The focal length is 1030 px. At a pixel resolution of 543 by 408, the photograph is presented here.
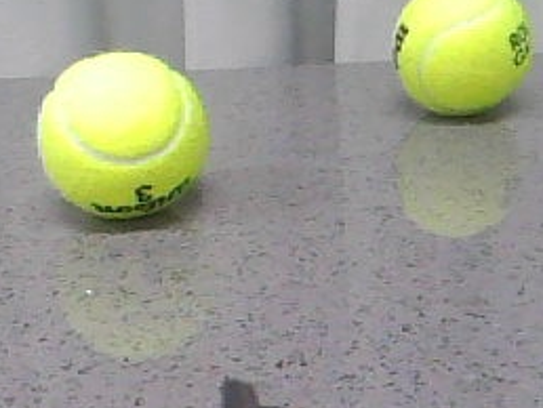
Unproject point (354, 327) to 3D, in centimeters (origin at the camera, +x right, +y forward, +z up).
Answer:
(2.6, 32.5, -3.9)

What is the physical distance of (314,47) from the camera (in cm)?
65.8

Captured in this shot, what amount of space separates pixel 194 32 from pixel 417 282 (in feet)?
1.090

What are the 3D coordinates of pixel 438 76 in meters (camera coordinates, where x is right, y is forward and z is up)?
(0.079, 0.499, 0.060)

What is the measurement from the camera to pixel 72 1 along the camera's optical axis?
0.641 metres

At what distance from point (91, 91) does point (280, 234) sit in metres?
0.090

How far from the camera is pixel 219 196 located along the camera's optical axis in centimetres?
43.4

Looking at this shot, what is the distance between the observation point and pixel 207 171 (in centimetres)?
46.6

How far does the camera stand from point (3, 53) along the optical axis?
2.114 ft

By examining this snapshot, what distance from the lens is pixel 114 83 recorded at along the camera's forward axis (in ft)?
1.273

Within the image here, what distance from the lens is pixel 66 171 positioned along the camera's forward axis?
39.1 centimetres

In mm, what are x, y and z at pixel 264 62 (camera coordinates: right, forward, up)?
(-5, 650, 89)

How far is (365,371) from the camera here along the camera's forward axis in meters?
0.300

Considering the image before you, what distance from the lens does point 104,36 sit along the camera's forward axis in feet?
2.162

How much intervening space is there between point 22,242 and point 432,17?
22.4 cm

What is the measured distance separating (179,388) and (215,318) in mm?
42

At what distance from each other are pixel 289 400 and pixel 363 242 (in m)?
0.110

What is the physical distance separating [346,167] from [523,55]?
0.109 meters
